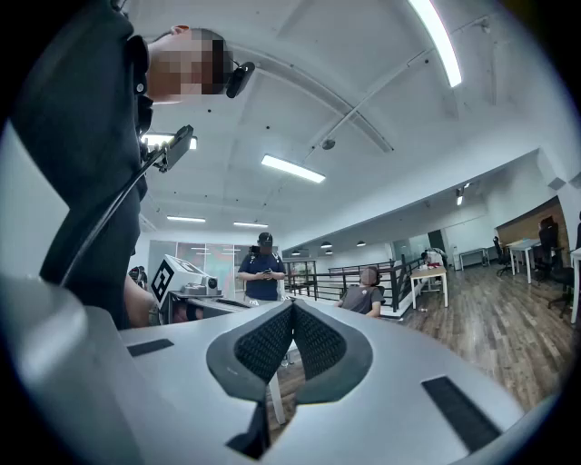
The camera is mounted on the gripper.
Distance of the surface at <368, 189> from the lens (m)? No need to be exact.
Approx. 2.88 m

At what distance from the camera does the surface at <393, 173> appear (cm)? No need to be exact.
Approx. 235 cm

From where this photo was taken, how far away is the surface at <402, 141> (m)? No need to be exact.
Approx. 2.10 m

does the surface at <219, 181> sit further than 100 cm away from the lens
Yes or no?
Yes

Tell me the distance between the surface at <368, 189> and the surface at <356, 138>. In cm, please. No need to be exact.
Approx. 116 cm

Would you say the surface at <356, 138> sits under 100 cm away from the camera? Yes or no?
No

